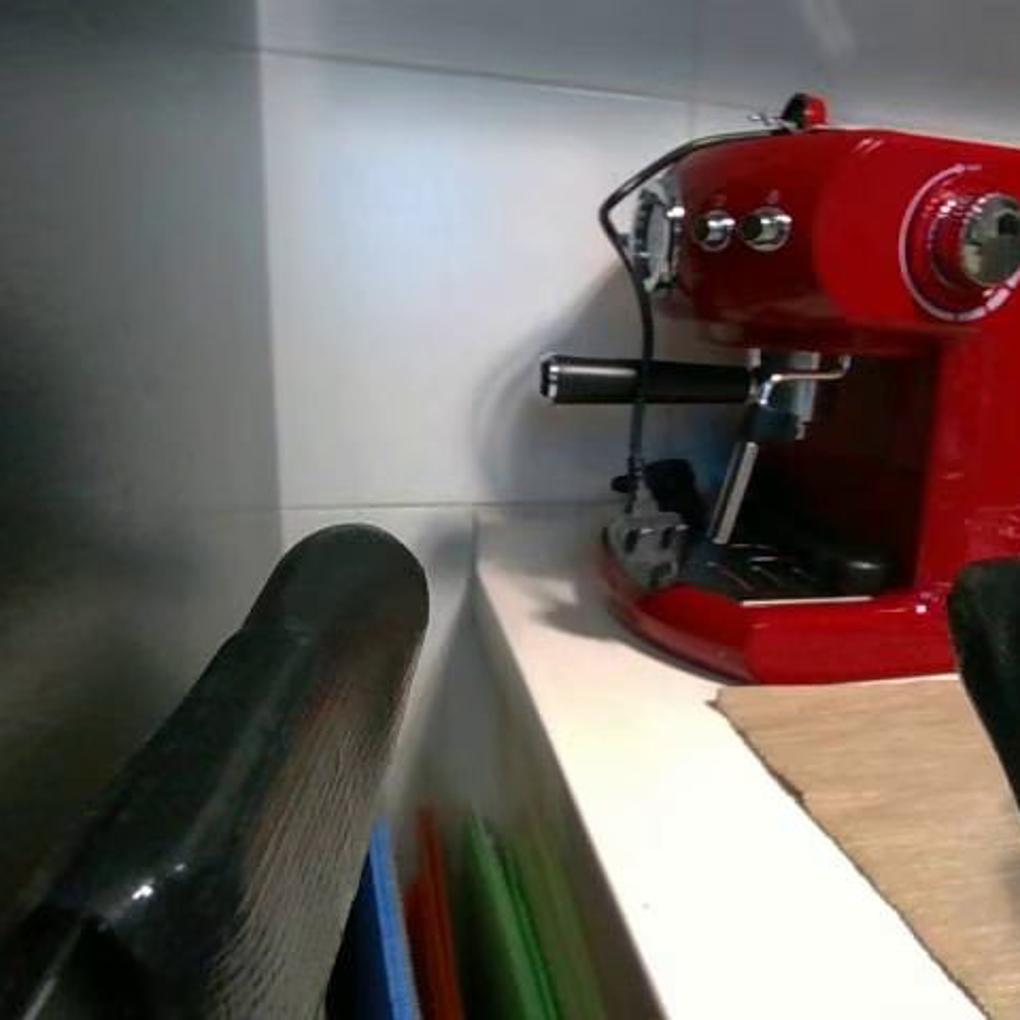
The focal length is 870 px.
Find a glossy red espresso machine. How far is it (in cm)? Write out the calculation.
Position in the image: (921, 292)
Edges: (758, 680), (882, 130)
Size in the image = sqrt((882 - 758)**2 + (680 - 130)**2) = 564 px
True size ~ 26.3 cm
Distance = focal length * true size / size in the image = 870 * 26.3 / 564 = 40.6 cm
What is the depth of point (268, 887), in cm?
6.2
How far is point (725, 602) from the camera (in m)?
0.440
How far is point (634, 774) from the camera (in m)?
0.344
